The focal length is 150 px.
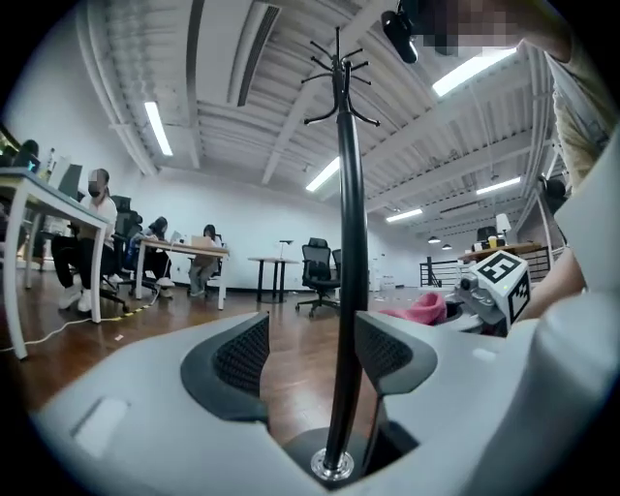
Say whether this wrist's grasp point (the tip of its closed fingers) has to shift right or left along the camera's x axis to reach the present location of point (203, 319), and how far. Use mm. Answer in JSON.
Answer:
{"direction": "left", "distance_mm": 1054}

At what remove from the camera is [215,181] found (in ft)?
9.125

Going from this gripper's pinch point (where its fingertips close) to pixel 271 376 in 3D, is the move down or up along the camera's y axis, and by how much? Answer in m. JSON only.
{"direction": "down", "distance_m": 0.609}

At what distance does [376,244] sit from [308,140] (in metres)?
4.058

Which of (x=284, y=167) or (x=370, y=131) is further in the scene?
(x=284, y=167)

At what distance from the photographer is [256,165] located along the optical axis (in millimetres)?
3041

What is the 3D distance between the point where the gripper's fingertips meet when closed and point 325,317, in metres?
1.763

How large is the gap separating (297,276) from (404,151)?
3614mm

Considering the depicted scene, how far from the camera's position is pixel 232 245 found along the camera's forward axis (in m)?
2.863

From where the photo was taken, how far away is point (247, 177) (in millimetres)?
3150

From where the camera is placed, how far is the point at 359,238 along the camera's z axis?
0.807ft

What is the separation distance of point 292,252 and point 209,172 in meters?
2.691

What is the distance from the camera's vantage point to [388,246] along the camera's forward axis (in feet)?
17.605

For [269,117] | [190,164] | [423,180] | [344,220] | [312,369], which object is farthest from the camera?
[423,180]

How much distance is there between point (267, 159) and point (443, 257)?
8.067 m

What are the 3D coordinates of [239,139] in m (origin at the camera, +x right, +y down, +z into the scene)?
(-1.359, -1.965, 2.223)

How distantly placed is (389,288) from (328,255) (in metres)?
3.944

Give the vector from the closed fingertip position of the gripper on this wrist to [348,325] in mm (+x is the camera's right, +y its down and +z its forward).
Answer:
(49, 77, 105)

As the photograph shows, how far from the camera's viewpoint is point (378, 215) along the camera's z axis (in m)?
5.319

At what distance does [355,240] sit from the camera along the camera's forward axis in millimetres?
246

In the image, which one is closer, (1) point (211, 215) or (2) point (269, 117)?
(2) point (269, 117)

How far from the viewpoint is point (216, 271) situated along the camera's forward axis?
2.125 m

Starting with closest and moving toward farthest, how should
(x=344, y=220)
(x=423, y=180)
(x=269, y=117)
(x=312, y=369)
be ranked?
(x=344, y=220), (x=312, y=369), (x=269, y=117), (x=423, y=180)

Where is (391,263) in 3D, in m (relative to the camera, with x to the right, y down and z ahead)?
(3.106, 0.740, 5.329)

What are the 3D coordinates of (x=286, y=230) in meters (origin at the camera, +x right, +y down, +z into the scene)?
(-0.642, -0.345, 3.515)

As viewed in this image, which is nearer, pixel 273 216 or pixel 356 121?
pixel 356 121

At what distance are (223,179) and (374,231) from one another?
4.921m
